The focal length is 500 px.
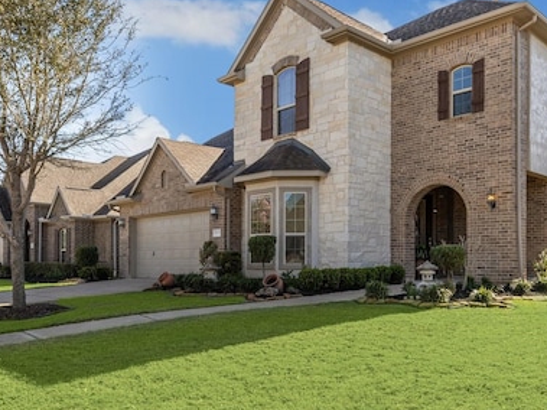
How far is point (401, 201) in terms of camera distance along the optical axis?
49.5 ft

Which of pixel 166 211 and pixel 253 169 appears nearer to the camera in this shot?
pixel 253 169

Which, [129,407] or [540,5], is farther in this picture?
[540,5]

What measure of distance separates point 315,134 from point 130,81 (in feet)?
18.2

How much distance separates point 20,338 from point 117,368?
11.5 feet

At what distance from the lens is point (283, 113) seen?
54.6 feet

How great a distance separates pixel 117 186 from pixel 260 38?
520 inches

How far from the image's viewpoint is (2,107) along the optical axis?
11.1 metres

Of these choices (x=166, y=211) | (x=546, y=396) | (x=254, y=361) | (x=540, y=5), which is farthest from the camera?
(x=166, y=211)

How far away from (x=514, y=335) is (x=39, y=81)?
10.5m

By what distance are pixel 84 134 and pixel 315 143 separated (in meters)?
6.54

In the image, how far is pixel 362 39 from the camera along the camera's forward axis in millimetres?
14664

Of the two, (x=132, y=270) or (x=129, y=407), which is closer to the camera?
(x=129, y=407)

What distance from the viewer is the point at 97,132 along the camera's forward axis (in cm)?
1238

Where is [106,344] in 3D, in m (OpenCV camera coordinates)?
(-2.44, 2.04, 7.28)

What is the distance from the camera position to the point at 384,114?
15420mm

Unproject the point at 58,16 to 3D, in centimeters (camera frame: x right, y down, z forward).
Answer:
(-450, -392, 1106)

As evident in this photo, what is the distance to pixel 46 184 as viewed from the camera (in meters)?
28.8

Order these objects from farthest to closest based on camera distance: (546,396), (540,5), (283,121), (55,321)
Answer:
(283,121) > (540,5) > (55,321) > (546,396)

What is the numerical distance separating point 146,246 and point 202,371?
16.6 m

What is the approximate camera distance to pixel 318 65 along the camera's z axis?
15415 millimetres

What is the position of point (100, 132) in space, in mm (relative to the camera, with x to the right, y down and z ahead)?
(-4157, -1726, 12426)

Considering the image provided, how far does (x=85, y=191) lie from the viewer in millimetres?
26446
